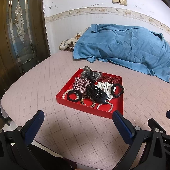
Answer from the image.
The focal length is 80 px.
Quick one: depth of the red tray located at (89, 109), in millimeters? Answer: 246 millimeters
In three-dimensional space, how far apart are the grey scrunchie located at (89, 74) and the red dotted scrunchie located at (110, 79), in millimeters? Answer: 106 millimeters
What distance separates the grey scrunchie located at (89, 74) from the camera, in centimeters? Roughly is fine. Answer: 37 centimeters
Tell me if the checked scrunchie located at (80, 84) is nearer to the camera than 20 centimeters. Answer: no
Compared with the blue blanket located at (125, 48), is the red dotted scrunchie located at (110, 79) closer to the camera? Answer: yes
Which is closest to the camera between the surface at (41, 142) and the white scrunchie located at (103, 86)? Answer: the surface at (41, 142)
